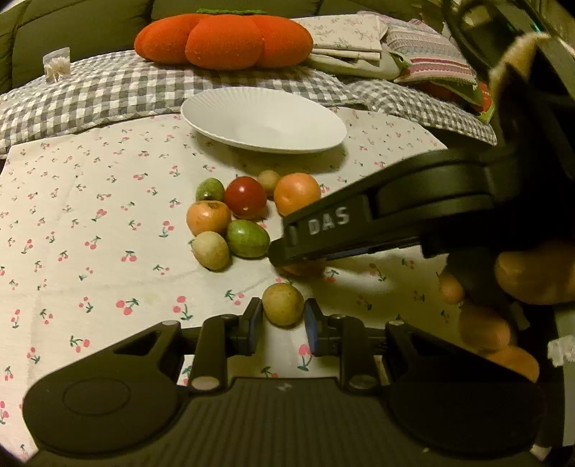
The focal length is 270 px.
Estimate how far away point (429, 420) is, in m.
0.04
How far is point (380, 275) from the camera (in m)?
0.21
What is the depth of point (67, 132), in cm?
29.6
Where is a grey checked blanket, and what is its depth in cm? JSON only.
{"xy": [107, 93], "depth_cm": 31.2}
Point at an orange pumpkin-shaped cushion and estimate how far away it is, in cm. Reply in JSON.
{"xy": [222, 36], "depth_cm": 32.3}
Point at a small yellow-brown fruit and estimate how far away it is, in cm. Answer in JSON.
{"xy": [283, 304], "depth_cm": 15.4}
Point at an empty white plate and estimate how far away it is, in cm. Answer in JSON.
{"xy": [264, 124], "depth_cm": 36.5}
